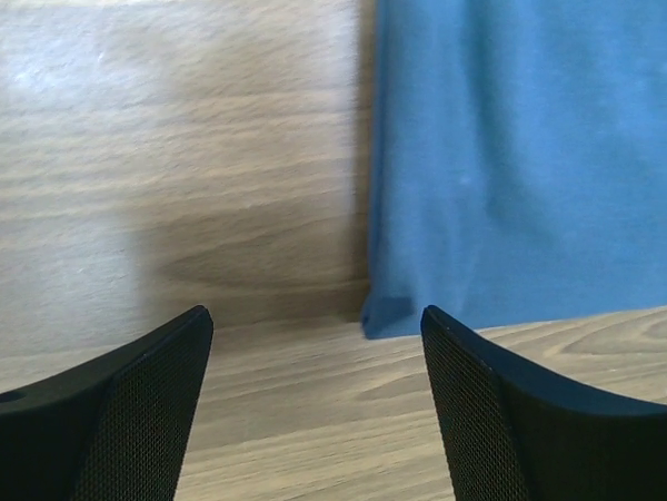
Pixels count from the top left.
> How much further away from here is the surface at (458, 226) than the surface at (390, 87)? Give it in metres. Reply in plain English.
My estimate is 0.023 m.
> Tell me how far into the scene the surface at (467, 186) sits, measured from the camera. Give it in metres. Reply in plain English.
It's 0.160 m away.
> Need depth of the surface at (636, 322) from the camera. Give it in metres. Reply in plain English.
0.206 m.
> What is the distance between the camera and the surface at (613, 293)? Give it in metres. Reply in plain English.
About 0.196 m from the camera.
